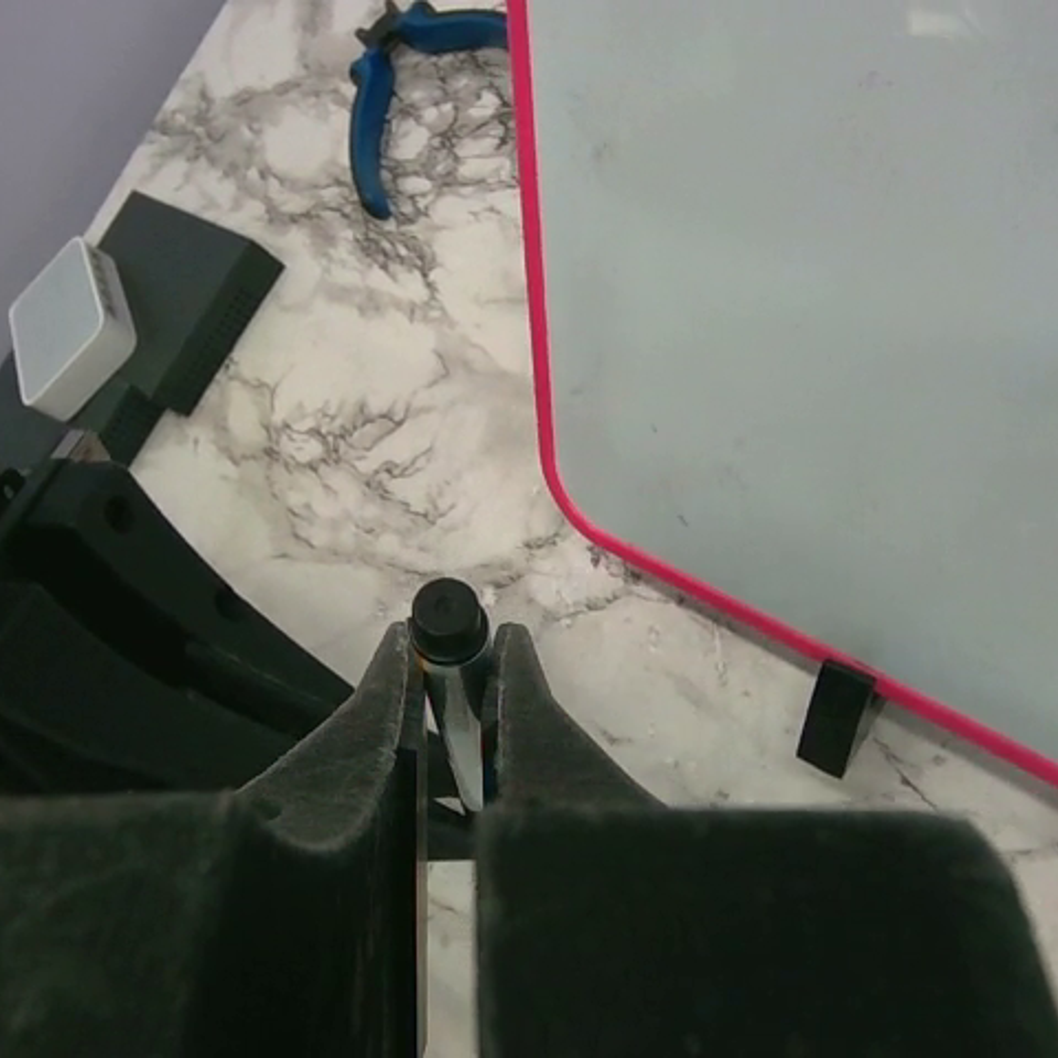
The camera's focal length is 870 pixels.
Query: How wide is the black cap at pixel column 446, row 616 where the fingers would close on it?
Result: 10mm.
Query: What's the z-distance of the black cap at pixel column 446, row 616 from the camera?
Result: 116mm.
